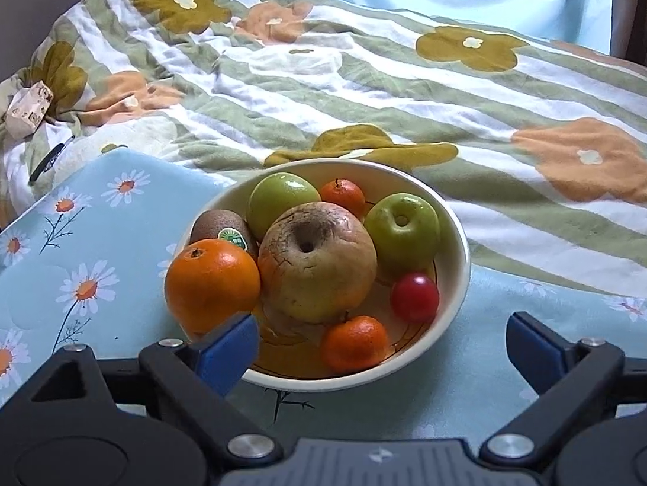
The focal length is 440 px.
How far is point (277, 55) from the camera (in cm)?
100.6
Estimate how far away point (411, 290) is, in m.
0.263
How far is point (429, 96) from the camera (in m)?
0.859
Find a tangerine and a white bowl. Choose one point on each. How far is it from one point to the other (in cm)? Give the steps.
Tangerine: pixel (354, 345), depth: about 22.7 cm
White bowl: pixel (377, 181), depth: about 34.2 cm
Gap across the image: about 9.5 cm
Depth gap = 34.2 - 22.7 = 11.5 cm
Straight-line distance = sqrt(gap across the image^2 + depth gap^2) = sqrt(9.5^2 + 11.5^2) = 14.9 cm
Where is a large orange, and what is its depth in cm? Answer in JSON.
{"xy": [213, 280], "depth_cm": 21.9}
